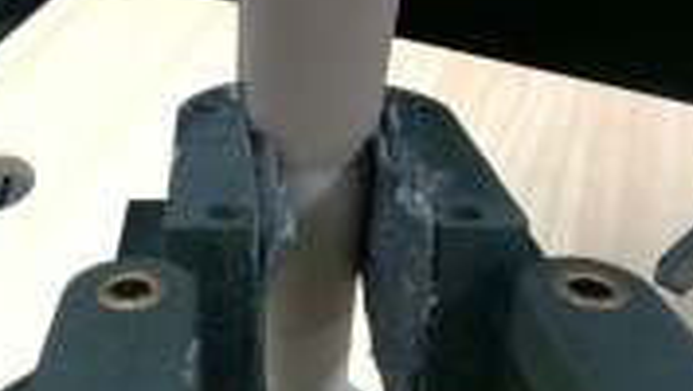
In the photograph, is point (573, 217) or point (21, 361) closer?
point (21, 361)

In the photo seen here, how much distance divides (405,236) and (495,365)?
0.01 metres

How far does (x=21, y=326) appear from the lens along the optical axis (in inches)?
16.16

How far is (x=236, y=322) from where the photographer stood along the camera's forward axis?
7.8 centimetres

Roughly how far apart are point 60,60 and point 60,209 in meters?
0.15

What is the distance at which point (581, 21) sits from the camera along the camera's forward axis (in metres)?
1.16

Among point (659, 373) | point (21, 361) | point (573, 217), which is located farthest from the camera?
point (573, 217)

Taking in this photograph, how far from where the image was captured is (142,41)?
23.72 inches

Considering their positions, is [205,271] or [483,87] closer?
[205,271]

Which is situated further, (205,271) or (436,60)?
(436,60)

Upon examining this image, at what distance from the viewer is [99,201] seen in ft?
1.57

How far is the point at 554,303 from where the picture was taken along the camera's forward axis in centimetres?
7.2

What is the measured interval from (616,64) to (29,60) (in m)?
0.85

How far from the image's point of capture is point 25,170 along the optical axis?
49.8cm

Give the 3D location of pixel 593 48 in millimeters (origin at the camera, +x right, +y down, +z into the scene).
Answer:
(328, -201, 1177)

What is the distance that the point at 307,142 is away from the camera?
0.09 meters

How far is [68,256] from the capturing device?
0.45 metres

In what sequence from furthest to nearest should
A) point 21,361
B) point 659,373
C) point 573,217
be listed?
point 573,217, point 21,361, point 659,373

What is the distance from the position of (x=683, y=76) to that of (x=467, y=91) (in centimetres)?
68.8

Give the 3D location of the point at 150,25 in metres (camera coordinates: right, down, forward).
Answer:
(-0.148, -0.128, 0.618)

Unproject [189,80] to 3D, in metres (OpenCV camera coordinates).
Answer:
(-0.108, -0.080, 0.573)

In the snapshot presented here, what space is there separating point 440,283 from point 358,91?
21mm

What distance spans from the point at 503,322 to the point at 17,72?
1.780 ft
